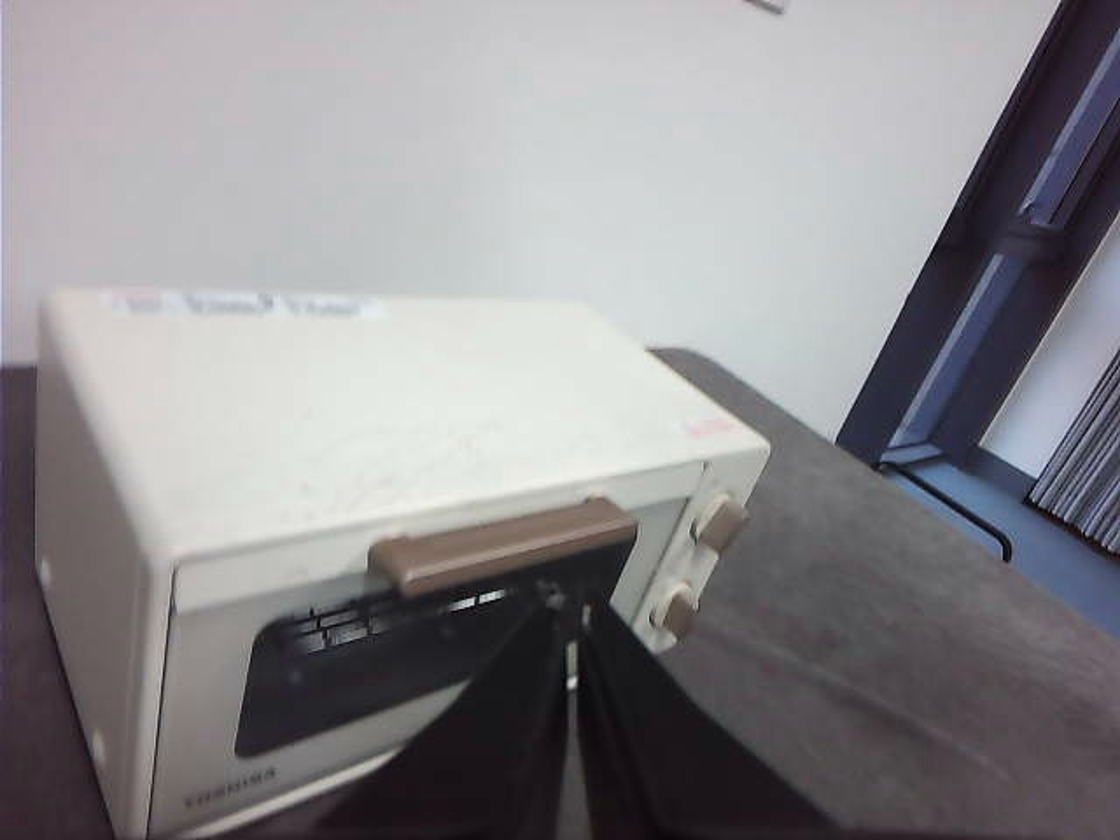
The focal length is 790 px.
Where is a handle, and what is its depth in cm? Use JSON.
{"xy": [503, 543], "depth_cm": 34.8}
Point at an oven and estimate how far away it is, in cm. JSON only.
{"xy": [385, 473], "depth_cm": 34.6}
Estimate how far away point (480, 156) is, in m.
0.835
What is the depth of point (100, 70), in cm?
59.7
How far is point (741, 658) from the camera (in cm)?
64.2
